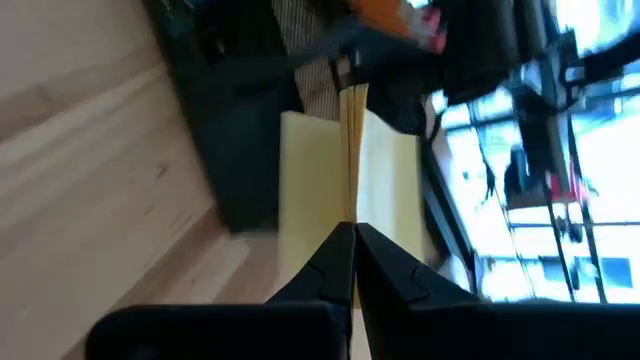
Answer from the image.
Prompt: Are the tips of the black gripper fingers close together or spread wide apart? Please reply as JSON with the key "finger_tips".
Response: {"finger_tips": "close together"}

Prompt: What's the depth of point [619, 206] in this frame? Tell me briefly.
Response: It's about 2.341 m away.

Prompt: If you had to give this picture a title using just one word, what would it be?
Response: Workspace

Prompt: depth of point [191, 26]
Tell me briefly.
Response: It's about 0.186 m away.

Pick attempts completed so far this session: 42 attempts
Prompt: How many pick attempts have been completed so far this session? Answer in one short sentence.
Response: So far, 42 attempts have been completed this session.

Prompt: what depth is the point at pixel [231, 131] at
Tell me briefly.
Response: It's about 0.226 m away.

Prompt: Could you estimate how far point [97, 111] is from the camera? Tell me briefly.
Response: It's 0.168 m away.

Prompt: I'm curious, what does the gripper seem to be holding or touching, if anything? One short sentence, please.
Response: The gripper's fingertips appear to be at the edge of a pale yellow, card-like item.

